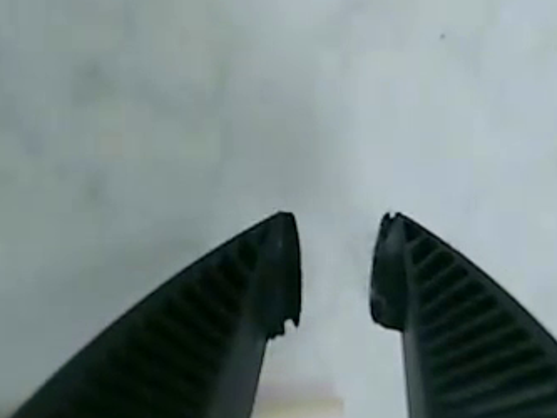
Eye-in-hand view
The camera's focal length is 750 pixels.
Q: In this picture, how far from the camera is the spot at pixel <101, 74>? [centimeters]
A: 16.2 centimeters
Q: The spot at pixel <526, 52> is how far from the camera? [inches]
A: 6.8 inches
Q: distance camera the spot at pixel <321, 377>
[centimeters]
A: 19.3 centimeters
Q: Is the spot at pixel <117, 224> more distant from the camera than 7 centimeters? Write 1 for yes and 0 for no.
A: 1
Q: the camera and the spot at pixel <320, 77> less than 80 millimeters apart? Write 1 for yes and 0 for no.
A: 0
